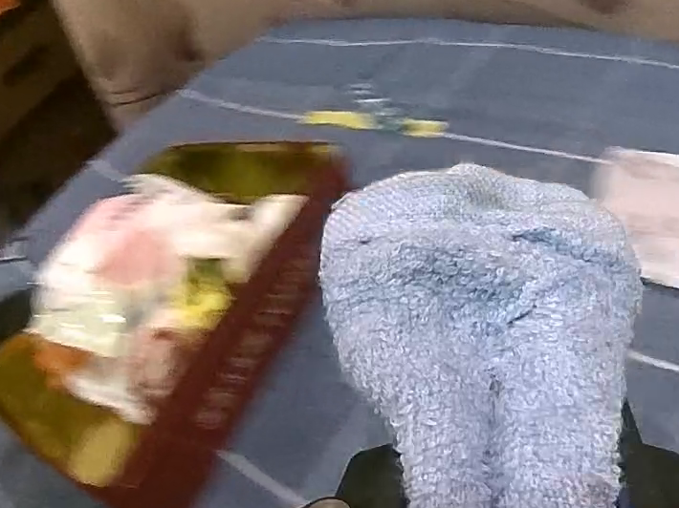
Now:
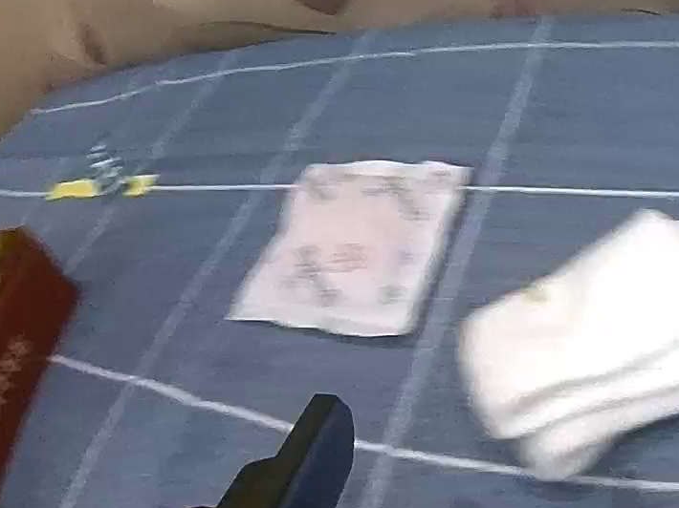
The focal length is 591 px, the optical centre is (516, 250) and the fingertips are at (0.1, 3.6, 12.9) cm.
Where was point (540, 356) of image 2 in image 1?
out of view
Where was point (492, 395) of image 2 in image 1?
out of view
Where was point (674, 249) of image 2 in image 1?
out of view
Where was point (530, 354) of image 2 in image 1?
out of view
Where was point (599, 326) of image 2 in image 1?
out of view
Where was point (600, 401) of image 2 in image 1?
out of view
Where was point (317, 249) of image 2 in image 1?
[645, 217]
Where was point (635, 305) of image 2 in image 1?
out of view
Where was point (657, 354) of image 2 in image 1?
out of view
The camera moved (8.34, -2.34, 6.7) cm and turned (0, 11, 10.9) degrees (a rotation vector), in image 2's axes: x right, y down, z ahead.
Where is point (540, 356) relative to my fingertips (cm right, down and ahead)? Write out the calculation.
Same point in image 1: out of view, so can't triangulate
Depth ≈ 16.5 cm
Right of the camera = (x - centre x) × depth / focal length = (540 - 516) × 16.5 / 591 = 0.7 cm
Down from the camera = (y - centre y) × depth / focal length = (356 - 250) × 16.5 / 591 = 3.0 cm
Offset = (right, down, depth) - fingertips = (0.7, 3.0, 16.5) - (0.1, 3.6, 12.9) = (0.6, -0.6, 3.6) cm
Between the fingers? no
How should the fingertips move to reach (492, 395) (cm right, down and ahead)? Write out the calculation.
Same point in image 1: out of view, so can't triangulate
Depth ≈ 16.1 cm
Right of the camera = (x - centre x) × depth / focal length = (492 - 516) × 16.1 / 591 = -0.7 cm
Down from the camera = (y - centre y) × depth / focal length = (395 - 250) × 16.1 / 591 = 4.0 cm
Offset = (right, down, depth) - fingertips = (-0.7, 4.0, 16.1) - (0.1, 3.6, 12.9) = (-0.8, 0.4, 3.2) cm
Between the fingers? no
